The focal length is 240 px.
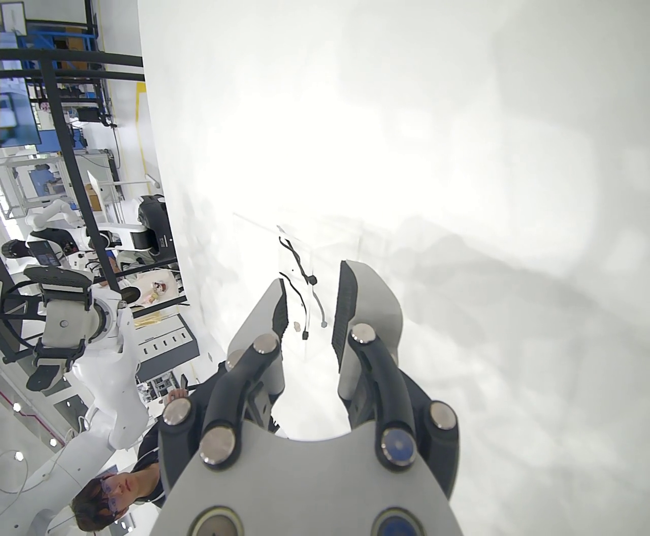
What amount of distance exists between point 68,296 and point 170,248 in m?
1.752

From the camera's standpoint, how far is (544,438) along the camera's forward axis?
11.2cm

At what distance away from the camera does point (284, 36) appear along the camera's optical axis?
15.7 cm

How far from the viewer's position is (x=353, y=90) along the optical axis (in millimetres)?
134

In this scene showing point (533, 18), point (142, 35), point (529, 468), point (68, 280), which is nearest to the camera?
point (533, 18)

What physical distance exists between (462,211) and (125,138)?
12.021 ft

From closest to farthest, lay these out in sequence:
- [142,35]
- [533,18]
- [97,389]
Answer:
[533,18] < [142,35] < [97,389]

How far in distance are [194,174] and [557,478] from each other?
17.18 inches

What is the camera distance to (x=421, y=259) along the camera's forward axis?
0.135 meters

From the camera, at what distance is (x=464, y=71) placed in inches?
3.77

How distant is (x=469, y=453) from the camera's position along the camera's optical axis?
5.72 inches

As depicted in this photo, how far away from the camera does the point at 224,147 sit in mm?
254

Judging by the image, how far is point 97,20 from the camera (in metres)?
2.288

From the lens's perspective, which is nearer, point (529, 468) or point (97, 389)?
point (529, 468)

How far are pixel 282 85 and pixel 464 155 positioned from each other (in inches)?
5.45

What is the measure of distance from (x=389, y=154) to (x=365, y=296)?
0.081 meters

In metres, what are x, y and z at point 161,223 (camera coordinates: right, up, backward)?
(-1.175, 0.295, -1.787)

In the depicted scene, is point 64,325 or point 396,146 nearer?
point 396,146

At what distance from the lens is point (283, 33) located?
0.513 feet

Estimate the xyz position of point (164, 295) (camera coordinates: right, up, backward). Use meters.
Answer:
(-1.120, -0.234, -1.740)

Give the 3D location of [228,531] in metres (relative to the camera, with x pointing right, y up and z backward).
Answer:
(-0.017, -0.051, -0.043)

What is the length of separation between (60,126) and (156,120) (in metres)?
0.426
